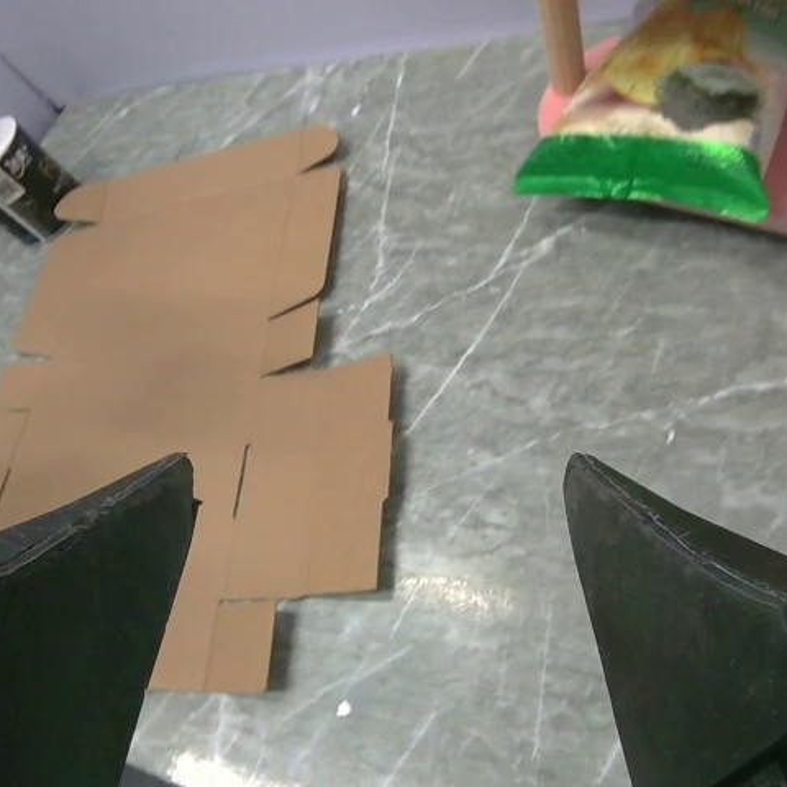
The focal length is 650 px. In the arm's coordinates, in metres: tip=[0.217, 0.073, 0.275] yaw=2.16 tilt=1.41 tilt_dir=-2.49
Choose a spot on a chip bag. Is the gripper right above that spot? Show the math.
Chip bag: at (674, 122)
Going straight down, the gripper lands at: (558, 645)
Offset right in the image: about 0.120 m
Offset up in the image: about 0.284 m
Image right, in the arm's axes = (cos(yaw), sin(yaw)) = (cos(2.16), sin(2.16)) = (-0.556, 0.831)
Image up, in the arm's axes = (-sin(yaw), cos(yaw)) = (-0.831, -0.556)
Move = offset right * image right + offset up * image up = 0.120 * (-0.556, 0.831) + 0.284 * (-0.831, -0.556) = (-0.303, -0.058) m
Target = tip + move = (0.217, 0.073) + (-0.303, -0.058) = (-0.086, 0.015) m
Length of the move = sqrt((-0.303)^2 + (-0.058)^2) = 0.309 m
Lined up (within 0.02 m)? 0.309 >= 0.02, so no
